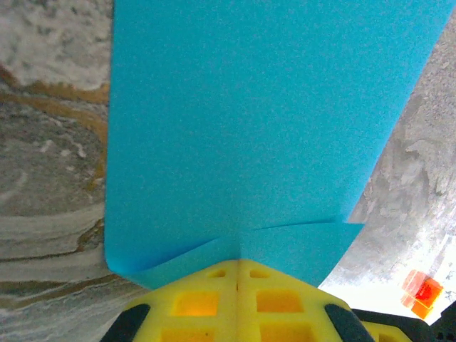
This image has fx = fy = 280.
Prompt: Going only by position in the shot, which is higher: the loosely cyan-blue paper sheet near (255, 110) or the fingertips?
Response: The loosely cyan-blue paper sheet near (255, 110).

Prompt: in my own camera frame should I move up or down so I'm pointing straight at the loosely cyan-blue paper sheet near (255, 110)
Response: Up.

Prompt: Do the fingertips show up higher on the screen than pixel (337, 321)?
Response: Yes.

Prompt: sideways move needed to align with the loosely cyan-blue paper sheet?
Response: Right 5mm.

